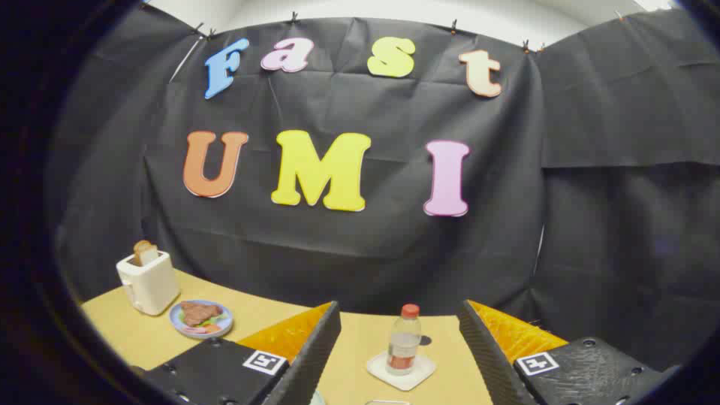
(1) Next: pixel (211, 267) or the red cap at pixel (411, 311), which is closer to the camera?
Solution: red cap at pixel (411, 311)
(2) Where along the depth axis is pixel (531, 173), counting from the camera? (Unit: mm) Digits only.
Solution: 784
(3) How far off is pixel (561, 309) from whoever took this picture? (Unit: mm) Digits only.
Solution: 584
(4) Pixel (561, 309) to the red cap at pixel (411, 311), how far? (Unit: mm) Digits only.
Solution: 736
